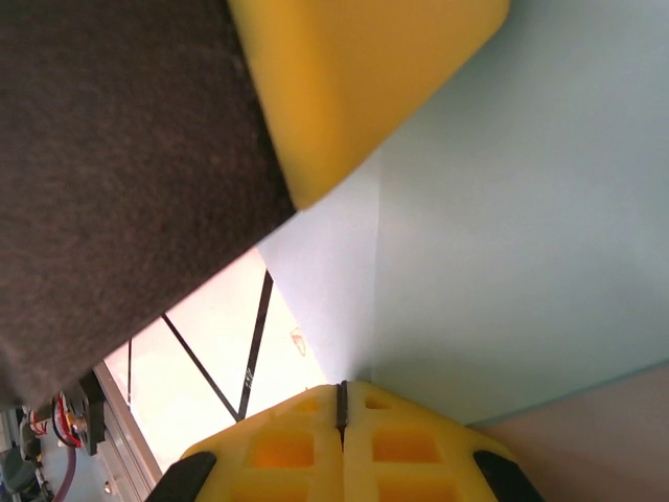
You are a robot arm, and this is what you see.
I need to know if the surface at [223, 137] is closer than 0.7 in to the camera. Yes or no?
no
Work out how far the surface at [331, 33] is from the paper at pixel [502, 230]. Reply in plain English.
The distance from the surface at [331, 33] to the paper at pixel [502, 230] is 1.8 in.
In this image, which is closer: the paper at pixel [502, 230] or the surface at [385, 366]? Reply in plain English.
For the paper at pixel [502, 230] versus the surface at [385, 366], closer to the camera is the paper at pixel [502, 230].
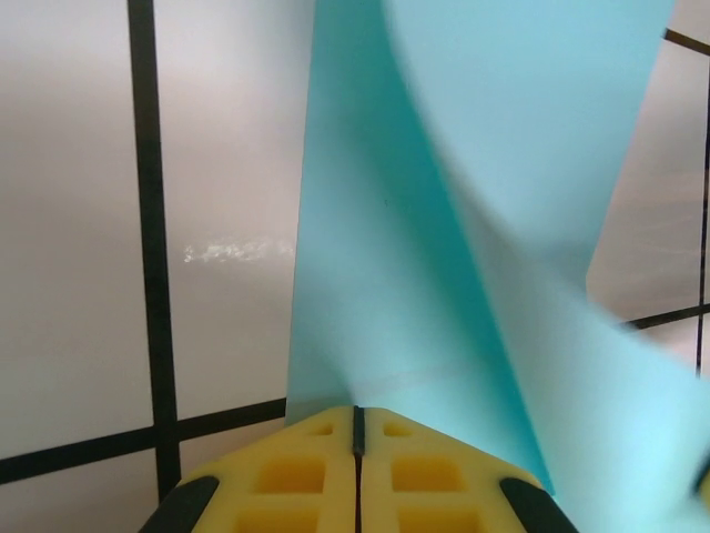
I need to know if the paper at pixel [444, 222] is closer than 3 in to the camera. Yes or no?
no
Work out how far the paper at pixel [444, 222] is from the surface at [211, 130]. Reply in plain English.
The distance from the paper at pixel [444, 222] to the surface at [211, 130] is 2.2 in.
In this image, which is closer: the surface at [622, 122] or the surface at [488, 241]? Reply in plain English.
For the surface at [622, 122] versus the surface at [488, 241], closer to the camera is the surface at [488, 241].
